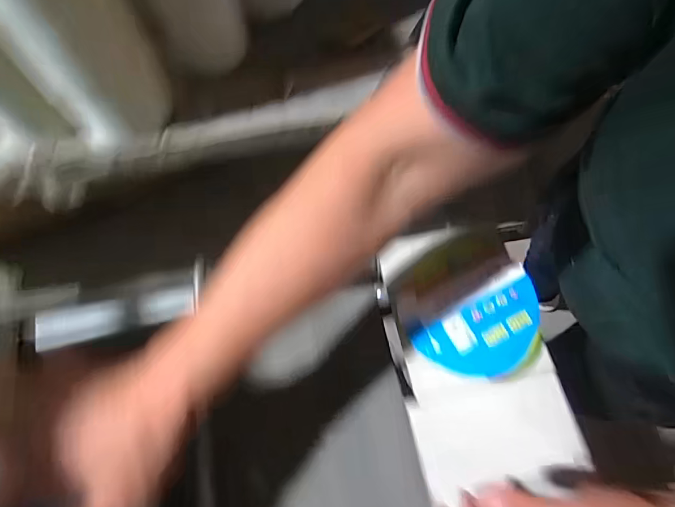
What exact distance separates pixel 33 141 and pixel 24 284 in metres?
0.561

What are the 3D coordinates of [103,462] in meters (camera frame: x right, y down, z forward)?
(-0.144, 0.128, 0.280)

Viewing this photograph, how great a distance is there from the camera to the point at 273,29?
2.493ft

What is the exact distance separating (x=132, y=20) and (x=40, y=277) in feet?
2.235

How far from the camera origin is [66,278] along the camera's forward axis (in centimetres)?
110.6

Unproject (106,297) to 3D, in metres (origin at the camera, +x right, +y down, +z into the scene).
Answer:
(-0.626, 0.119, 1.230)

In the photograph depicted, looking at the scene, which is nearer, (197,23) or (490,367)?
(490,367)

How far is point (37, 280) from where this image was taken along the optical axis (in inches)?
42.50

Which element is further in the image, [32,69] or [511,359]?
[32,69]

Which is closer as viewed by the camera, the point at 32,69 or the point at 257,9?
the point at 32,69

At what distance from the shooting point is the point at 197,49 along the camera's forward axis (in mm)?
757

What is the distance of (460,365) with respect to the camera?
0.402 metres

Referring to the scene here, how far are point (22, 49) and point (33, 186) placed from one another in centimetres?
24.9

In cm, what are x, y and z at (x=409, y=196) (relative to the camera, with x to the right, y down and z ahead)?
(4.5, -3.6, 27.8)

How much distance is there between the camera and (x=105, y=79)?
75.1 cm

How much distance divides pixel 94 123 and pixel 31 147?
11.2 cm

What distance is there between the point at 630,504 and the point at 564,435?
149mm

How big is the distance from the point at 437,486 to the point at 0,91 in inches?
27.75

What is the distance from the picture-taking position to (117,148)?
26.60 inches

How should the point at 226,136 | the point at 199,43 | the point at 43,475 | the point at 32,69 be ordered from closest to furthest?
the point at 43,475 < the point at 32,69 < the point at 226,136 < the point at 199,43

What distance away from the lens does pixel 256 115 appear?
68.1 centimetres

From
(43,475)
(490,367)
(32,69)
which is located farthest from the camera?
(32,69)

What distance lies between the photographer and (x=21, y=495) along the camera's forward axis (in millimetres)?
270
